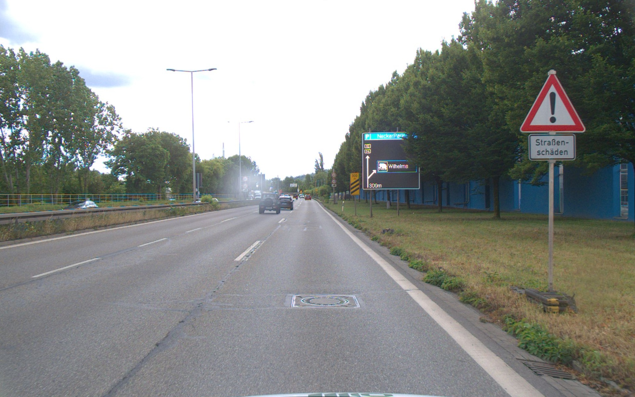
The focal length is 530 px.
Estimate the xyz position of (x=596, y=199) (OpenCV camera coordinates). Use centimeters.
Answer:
(1456, 24, 2844)

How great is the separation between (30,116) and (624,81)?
197 ft

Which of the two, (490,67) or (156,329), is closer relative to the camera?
(156,329)

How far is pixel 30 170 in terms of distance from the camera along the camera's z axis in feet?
202

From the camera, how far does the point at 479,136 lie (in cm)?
2629

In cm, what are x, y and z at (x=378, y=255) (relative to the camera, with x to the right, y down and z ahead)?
(145, 150, 1395)

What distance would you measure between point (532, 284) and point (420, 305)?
1.71m

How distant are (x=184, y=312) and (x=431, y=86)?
23.5 m

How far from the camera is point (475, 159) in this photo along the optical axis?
26.9 m

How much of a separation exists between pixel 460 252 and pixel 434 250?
3.84ft

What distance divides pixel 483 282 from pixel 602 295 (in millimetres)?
1833

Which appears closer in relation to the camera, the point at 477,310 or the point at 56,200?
the point at 477,310

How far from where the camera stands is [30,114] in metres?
58.3

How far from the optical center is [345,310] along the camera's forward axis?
23.5 feet

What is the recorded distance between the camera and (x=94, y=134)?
73.5m

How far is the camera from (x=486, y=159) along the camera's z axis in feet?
86.4

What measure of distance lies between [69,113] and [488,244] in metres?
57.6

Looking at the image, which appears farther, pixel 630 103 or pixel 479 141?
pixel 479 141

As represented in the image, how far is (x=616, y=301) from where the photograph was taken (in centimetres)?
693

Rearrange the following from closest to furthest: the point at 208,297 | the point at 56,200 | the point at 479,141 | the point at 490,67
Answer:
the point at 208,297
the point at 490,67
the point at 479,141
the point at 56,200

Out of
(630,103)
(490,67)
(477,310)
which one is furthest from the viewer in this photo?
(490,67)

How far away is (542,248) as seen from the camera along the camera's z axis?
1312 cm

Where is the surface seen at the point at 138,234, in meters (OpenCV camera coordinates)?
(-6.96, 1.40, 20.12)
